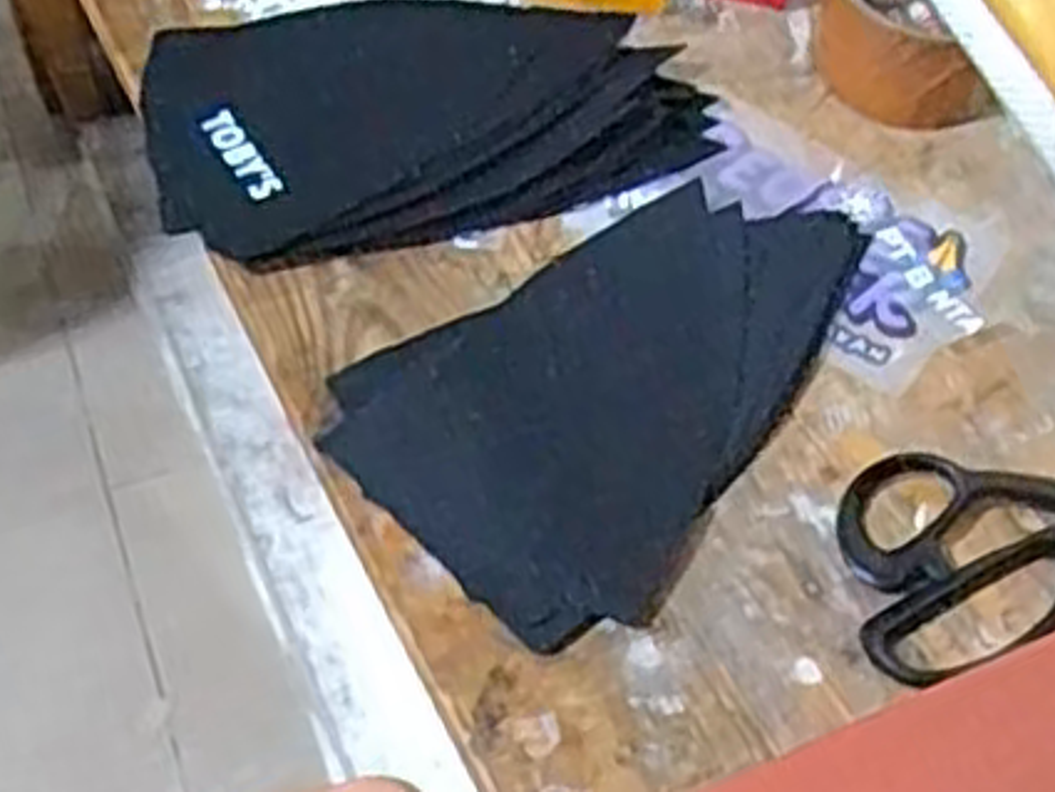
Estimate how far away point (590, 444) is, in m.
0.533
